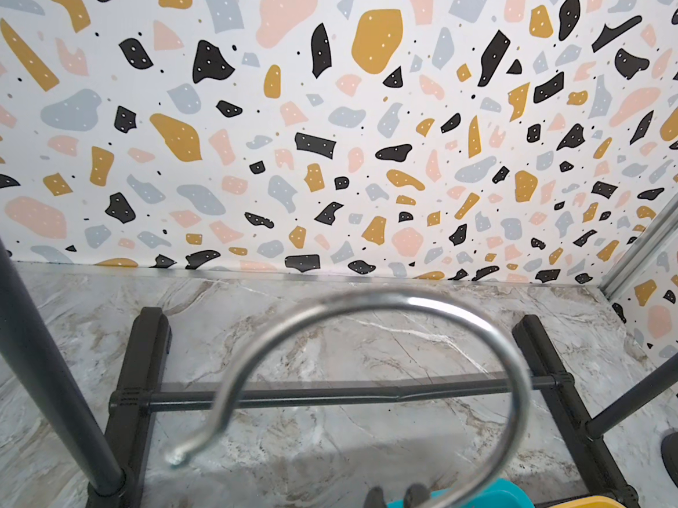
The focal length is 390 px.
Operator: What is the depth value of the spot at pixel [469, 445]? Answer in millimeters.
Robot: 474mm
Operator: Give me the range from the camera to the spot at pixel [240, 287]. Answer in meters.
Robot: 0.587m
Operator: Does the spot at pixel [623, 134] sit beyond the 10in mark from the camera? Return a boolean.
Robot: true
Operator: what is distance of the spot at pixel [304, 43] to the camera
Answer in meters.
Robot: 0.431m
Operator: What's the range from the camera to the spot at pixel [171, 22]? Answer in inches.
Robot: 16.1in
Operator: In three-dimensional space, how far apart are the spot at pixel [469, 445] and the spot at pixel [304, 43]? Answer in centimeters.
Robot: 48.3cm
